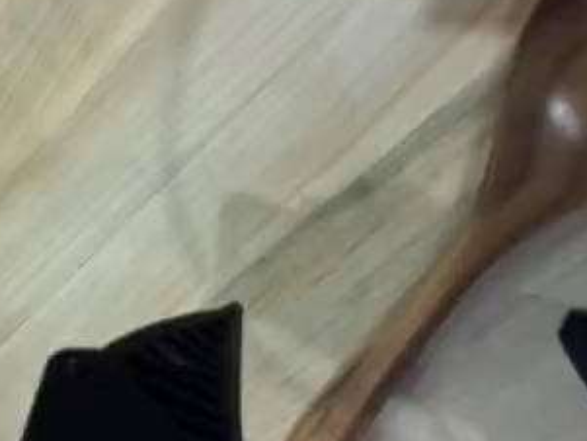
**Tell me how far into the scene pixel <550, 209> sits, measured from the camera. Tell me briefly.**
Approximately 22.2 centimetres.

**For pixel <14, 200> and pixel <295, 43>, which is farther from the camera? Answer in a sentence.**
Pixel <14, 200> sits farther back.

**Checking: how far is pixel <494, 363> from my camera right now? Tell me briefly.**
25.6 centimetres or so.

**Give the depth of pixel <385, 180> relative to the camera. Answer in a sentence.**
I'd estimate 25.2 centimetres.

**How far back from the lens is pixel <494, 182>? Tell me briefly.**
Estimated at 22.9 centimetres.

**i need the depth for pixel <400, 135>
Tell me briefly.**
Looks like 24.7 centimetres.

